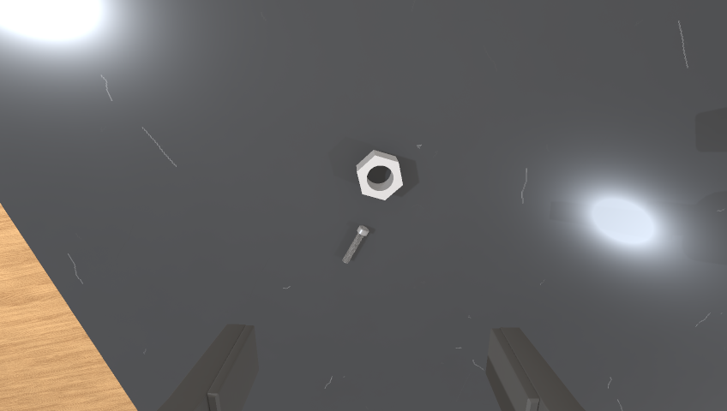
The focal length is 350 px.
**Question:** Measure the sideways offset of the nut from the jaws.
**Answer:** right: 0.011 metres

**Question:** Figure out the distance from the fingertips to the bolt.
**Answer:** 0.206 metres

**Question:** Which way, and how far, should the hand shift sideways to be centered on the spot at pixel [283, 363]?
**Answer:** left: 0.090 metres

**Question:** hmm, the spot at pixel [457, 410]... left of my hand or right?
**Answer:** right

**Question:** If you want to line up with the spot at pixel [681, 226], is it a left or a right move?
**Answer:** right

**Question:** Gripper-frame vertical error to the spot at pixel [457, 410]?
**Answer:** down: 0.276 metres

